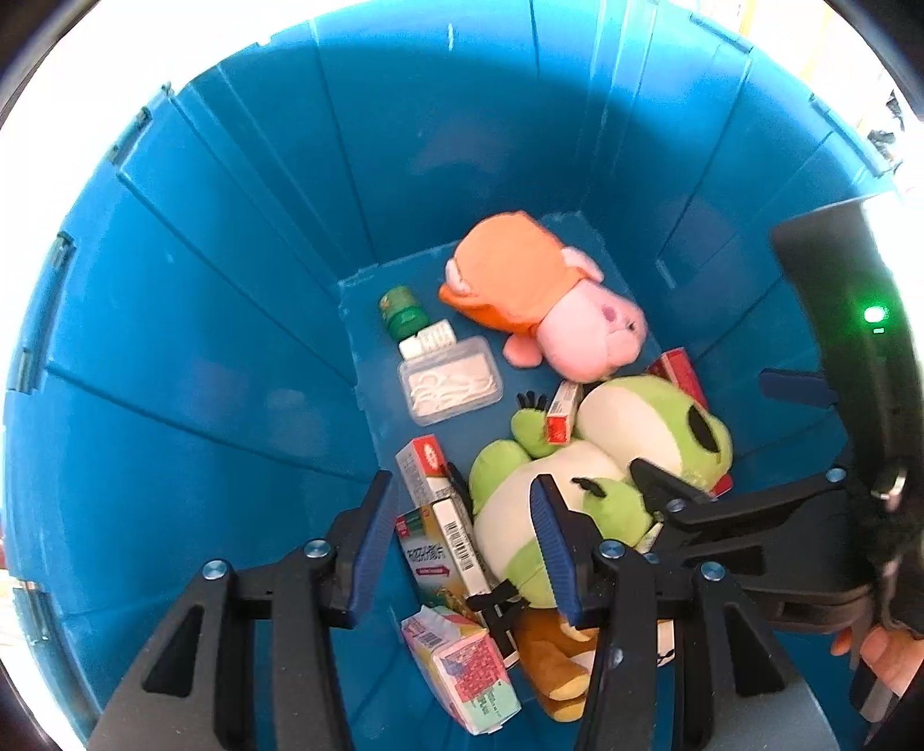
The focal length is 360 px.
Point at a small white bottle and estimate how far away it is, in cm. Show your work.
Pixel: (428, 342)
Edges: (400, 350), (453, 331)
Span in pixels = √((453 - 400)² + (350 - 331)²) = 56 px
Actual span ≈ 4.9 cm
Depth = focal length × actual span / span in pixels = 360 × 4.9 / 56 = 31.5 cm
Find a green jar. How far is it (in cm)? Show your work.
Pixel: (402, 312)
Edges: (384, 324), (418, 301)
Span in pixels = √((418 - 384)² + (324 - 301)²) = 41 px
Actual span ≈ 3.6 cm
Depth = focal length × actual span / span in pixels = 360 × 3.6 / 41 = 31.6 cm
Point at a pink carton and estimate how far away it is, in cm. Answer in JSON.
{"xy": [462, 670], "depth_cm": 17.6}
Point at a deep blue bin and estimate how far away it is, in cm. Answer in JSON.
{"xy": [202, 324], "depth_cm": 13.7}
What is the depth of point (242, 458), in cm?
14.3
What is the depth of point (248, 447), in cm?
15.0
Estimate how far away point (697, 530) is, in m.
0.093
